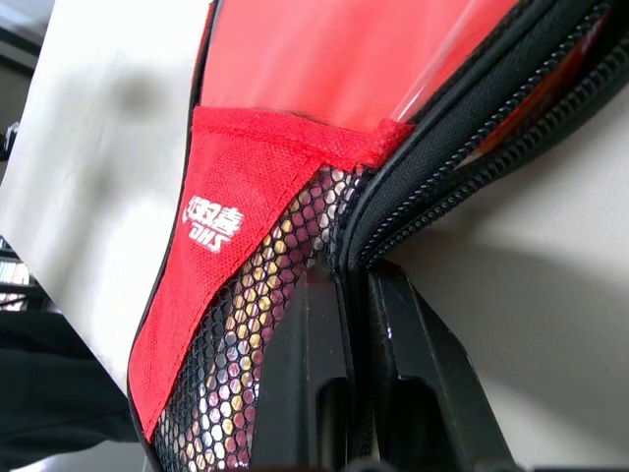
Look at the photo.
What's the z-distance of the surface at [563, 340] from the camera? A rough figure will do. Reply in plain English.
Looking through the camera, the surface at [563, 340] is about 9 cm away.

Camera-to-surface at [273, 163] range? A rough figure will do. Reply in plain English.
The distance from the camera to the surface at [273, 163] is 11 cm.

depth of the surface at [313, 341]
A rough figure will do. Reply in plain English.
The range from the camera to the surface at [313, 341] is 7 cm.

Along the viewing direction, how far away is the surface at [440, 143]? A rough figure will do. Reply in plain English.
The distance from the camera to the surface at [440, 143] is 7 cm.

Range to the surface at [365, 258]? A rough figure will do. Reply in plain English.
The surface at [365, 258] has a depth from the camera of 8 cm.

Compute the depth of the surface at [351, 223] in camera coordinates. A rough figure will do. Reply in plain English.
The distance between the camera and the surface at [351, 223] comes out to 9 cm.

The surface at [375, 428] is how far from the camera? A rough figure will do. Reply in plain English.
The range from the camera to the surface at [375, 428] is 7 cm.

